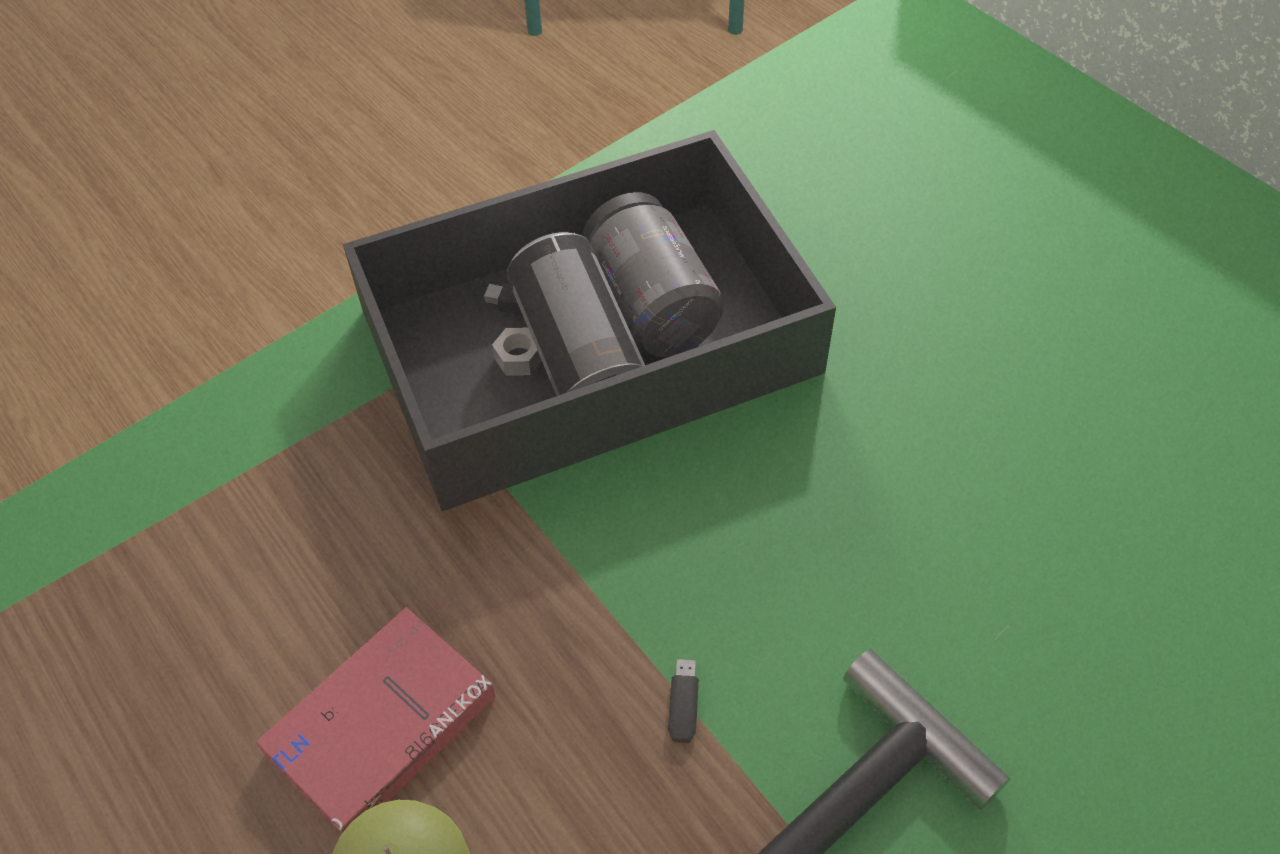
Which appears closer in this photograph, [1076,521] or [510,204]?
[1076,521]

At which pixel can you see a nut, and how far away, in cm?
[516, 361], 92.7 cm

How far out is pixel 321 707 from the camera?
0.771 meters

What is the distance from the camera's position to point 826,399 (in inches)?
36.48

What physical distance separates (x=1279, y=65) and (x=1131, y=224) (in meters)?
0.158

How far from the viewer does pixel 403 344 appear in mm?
960

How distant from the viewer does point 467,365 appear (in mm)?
947

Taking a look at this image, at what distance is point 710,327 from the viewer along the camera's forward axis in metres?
0.931

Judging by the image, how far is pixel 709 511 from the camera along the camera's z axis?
0.873 m

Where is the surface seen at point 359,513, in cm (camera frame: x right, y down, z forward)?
(-19.5, 6.0, 87.6)

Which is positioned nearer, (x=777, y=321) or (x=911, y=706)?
(x=911, y=706)

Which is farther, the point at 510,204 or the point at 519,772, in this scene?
the point at 510,204

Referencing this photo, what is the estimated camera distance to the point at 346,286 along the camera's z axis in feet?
6.651

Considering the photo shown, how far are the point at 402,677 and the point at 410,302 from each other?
1.067 feet

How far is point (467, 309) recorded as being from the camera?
0.979 metres

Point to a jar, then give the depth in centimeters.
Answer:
(654,275), 89.9 centimeters

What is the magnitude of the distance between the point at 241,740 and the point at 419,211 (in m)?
1.456

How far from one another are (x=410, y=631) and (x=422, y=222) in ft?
1.023

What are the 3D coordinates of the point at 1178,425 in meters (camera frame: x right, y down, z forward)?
(0.387, -0.001, 0.908)
